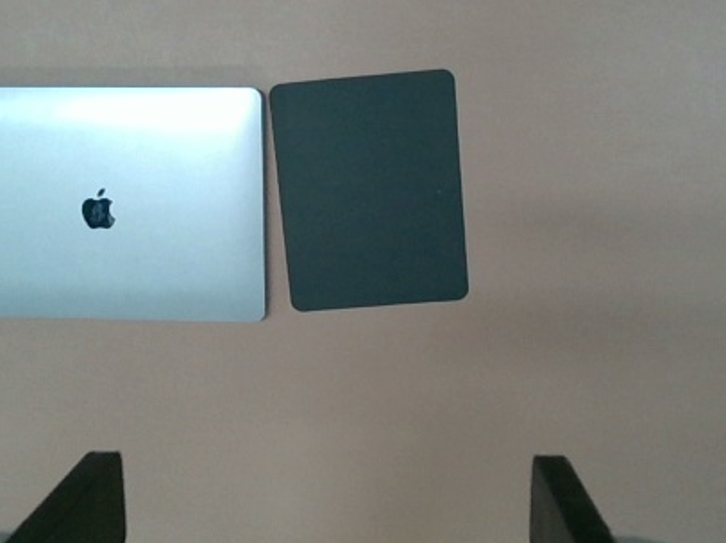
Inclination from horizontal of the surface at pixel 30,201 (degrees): 2
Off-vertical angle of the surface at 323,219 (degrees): 89
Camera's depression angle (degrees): 78
